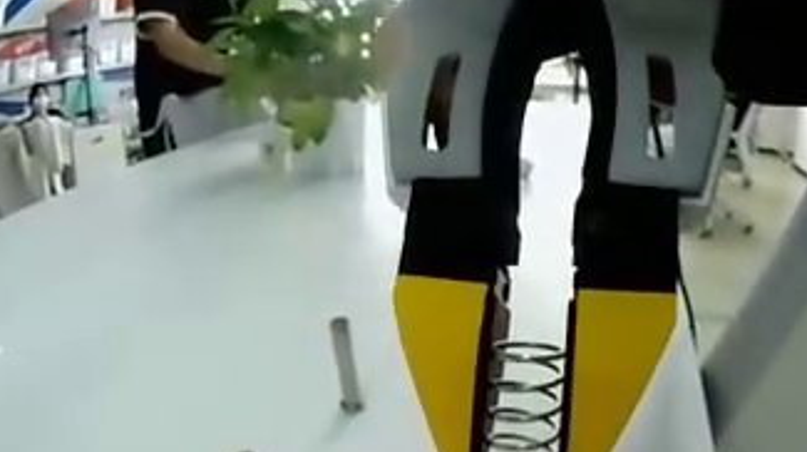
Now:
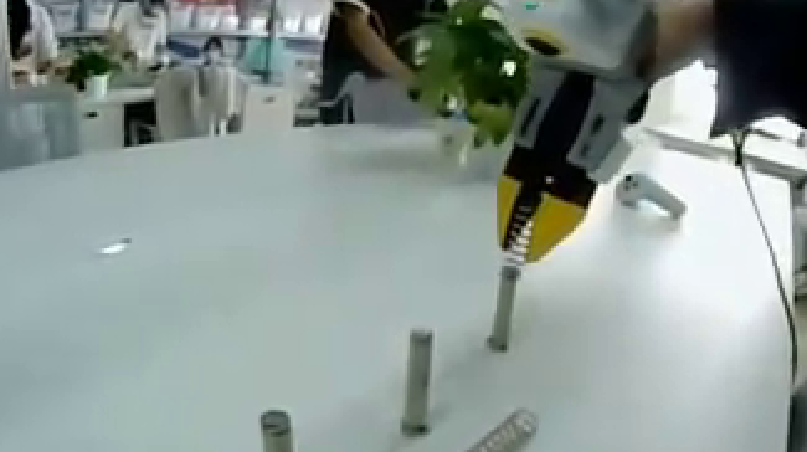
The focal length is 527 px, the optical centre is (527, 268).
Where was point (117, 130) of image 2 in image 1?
out of view
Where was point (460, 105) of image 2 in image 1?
[272, 109]
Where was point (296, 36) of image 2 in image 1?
[113, 66]
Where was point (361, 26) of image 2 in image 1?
[176, 39]
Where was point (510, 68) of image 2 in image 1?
[317, 61]
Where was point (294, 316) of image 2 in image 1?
[127, 420]
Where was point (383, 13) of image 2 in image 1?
[185, 24]
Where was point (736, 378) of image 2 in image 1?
hidden
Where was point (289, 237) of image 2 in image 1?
[113, 311]
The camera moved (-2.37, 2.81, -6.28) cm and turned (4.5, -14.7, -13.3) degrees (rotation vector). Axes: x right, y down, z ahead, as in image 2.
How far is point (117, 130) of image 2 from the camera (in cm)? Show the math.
Match in image 1: out of view, so can't triangulate
Depth by eye ≈ 212.1 cm
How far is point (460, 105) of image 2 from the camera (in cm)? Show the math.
Match in image 1: (272, 109)
Lens distortion: too large to triangulate
Depth by eye ≈ 90.2 cm
